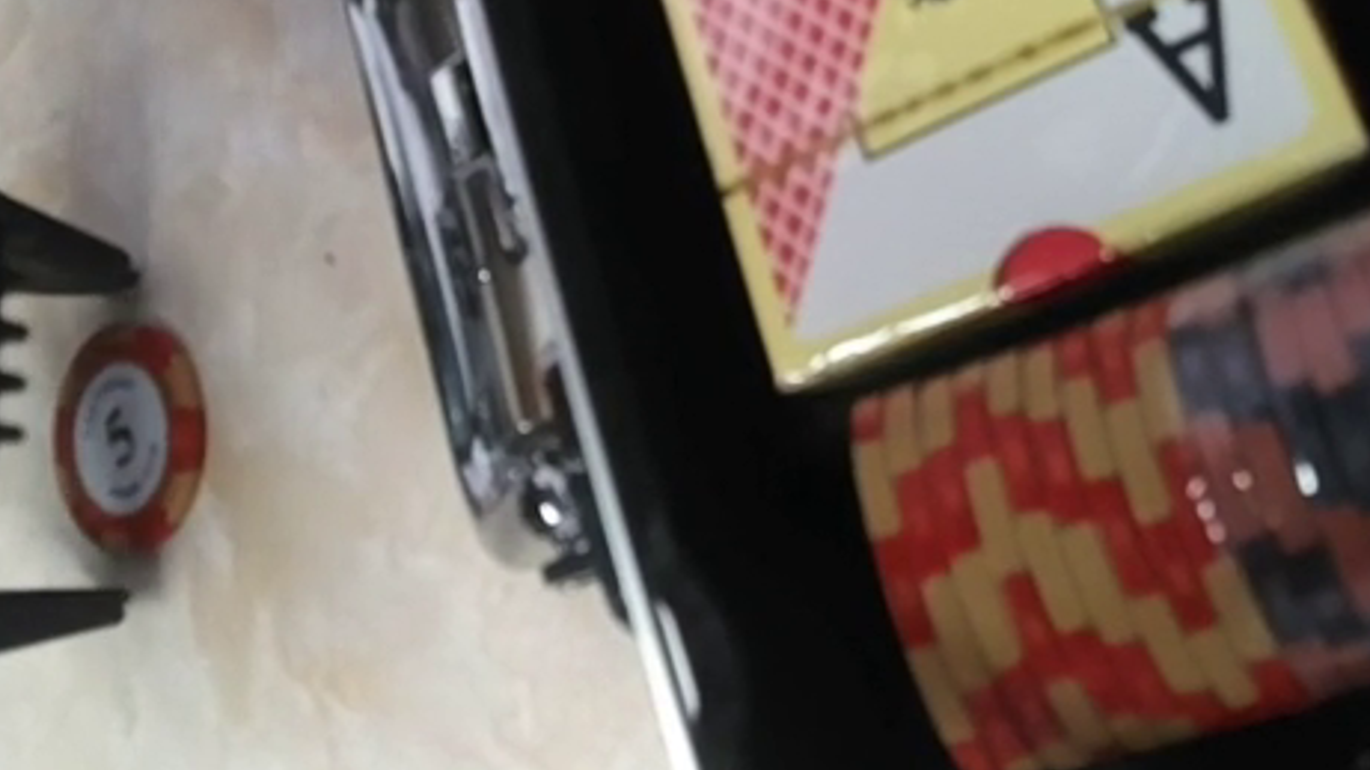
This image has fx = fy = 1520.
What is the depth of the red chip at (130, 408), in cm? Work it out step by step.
Actual size ≈ 3.9 cm
Edge pixels: (130, 325), (130, 551)
Size in pixels = 551 − 325 = 226 px
Distance from the camera = focal length × actual size / size in pixels = 1520 × 3.9 / 226 = 26.2 cm
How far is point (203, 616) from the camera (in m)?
0.238
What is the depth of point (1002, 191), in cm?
14.8
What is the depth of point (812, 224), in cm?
15.9
